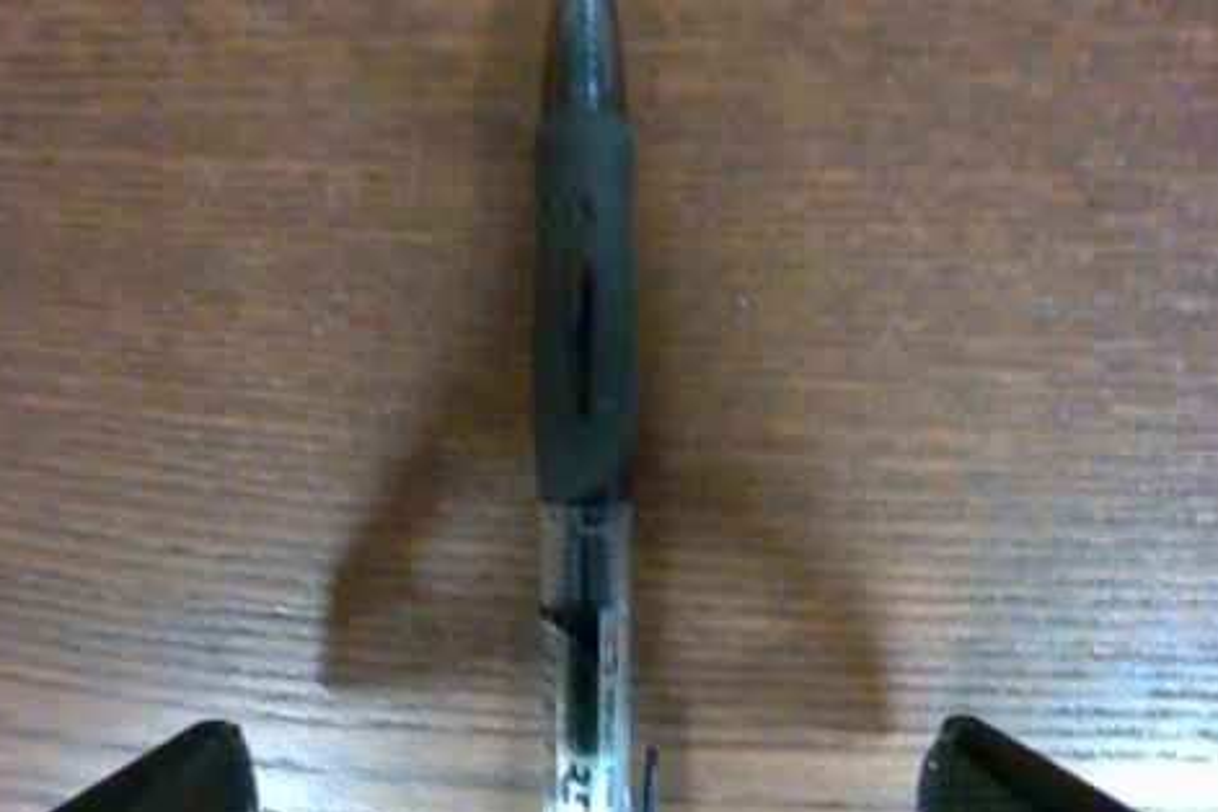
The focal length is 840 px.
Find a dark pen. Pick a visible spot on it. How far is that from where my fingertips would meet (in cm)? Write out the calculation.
Where the fingertips would meet: at (591, 763), depth ≈ 9.5 cm
Dark pen: at (583, 159), depth ≈ 9.4 cm
Ahead = object depth − fingertip depth = 9.4 − 9.5 = -0.1 cm
Right of the fingertips ≈ -0.1 cm
Down from the fingertips ≈ -6.8 cm
Total distance = √(ahead² + right² + down²) = √((-0.1)² + (-0.1)² + (-6.8)²) = 6.8 cm
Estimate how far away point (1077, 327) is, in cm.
9.7
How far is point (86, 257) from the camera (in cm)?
10.6
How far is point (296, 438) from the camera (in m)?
0.107
